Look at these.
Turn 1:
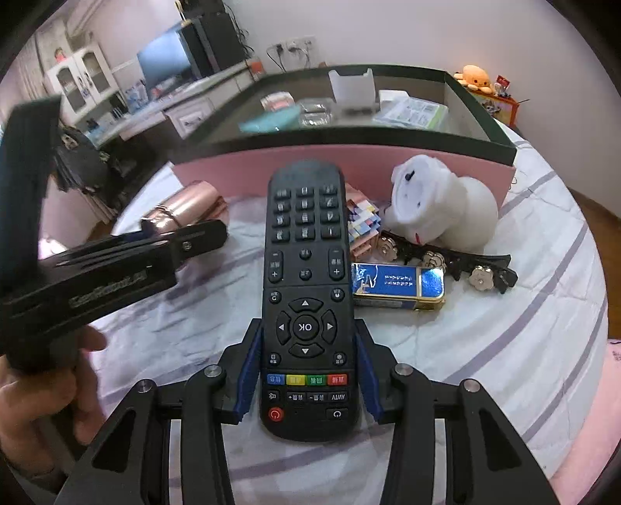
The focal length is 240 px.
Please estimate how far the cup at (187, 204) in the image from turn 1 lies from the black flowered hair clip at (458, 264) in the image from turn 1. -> 6.7 inches.
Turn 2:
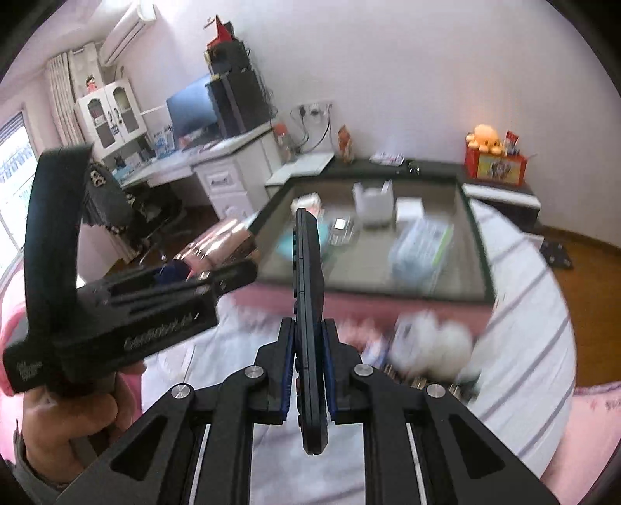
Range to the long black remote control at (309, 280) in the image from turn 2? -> 4.6 inches.
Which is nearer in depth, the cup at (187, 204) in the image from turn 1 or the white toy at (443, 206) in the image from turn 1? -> The white toy.
